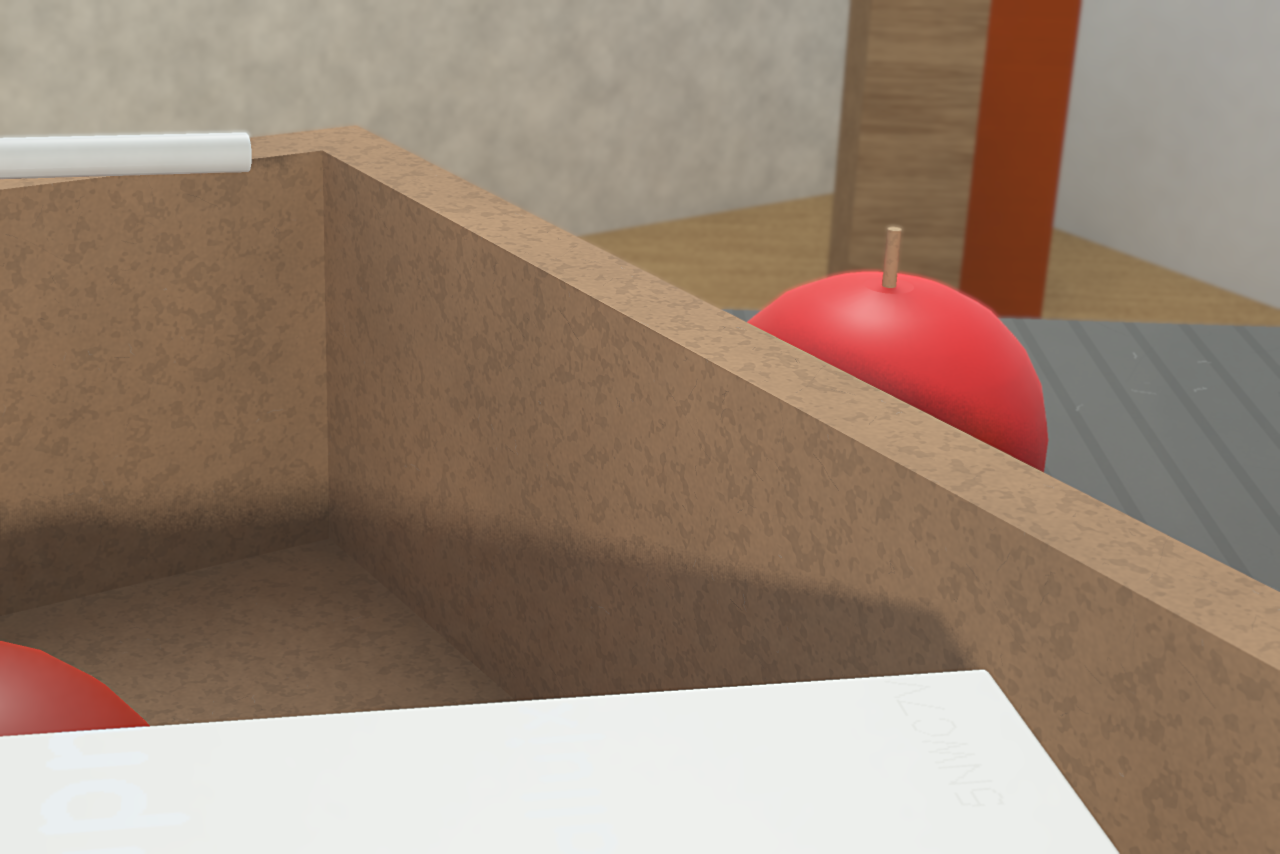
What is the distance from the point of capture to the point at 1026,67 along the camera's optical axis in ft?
9.430

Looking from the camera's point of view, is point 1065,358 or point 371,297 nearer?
point 371,297

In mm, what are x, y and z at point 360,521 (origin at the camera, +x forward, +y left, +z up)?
(348, 49, -16)

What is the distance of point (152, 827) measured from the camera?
0.522 ft

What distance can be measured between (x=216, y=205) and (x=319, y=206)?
1.9cm

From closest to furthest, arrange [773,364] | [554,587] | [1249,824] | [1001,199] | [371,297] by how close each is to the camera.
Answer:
1. [1249,824]
2. [773,364]
3. [554,587]
4. [371,297]
5. [1001,199]

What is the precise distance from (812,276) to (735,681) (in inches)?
127.48

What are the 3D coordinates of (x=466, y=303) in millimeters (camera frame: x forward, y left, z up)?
(300, 26, 19)

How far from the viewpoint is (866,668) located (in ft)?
0.770

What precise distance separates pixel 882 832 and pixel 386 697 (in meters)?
0.159

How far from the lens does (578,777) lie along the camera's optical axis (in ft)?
0.552

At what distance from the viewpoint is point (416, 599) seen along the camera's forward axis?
0.335m

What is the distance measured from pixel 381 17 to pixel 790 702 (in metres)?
3.164

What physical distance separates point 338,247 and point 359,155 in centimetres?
1.6

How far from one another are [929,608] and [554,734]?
0.063m

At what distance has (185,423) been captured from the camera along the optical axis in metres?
0.336

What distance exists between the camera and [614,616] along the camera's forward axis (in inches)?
11.07

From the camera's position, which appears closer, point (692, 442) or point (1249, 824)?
point (1249, 824)

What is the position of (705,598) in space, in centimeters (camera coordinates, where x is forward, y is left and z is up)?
(26.1, -0.9, -2.2)

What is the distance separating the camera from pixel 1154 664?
19.6 cm

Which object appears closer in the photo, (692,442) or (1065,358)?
(692,442)

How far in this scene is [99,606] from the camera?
33.3 centimetres

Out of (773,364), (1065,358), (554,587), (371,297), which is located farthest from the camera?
(1065,358)
